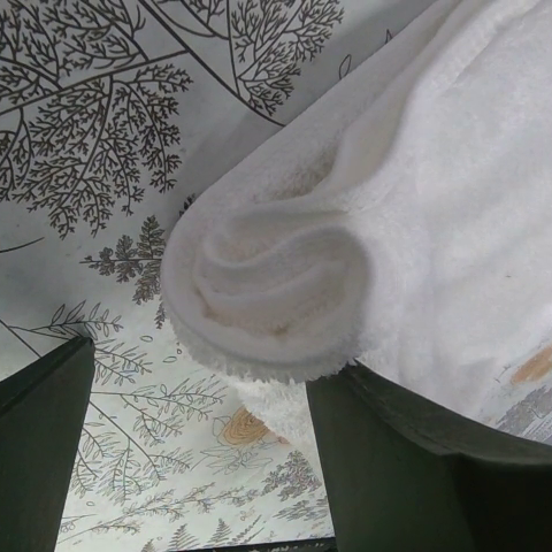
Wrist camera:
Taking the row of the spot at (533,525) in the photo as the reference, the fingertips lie above it.
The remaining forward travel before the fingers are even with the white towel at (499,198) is 2 in.
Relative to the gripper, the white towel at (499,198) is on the right.
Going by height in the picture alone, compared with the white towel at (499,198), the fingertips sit lower.
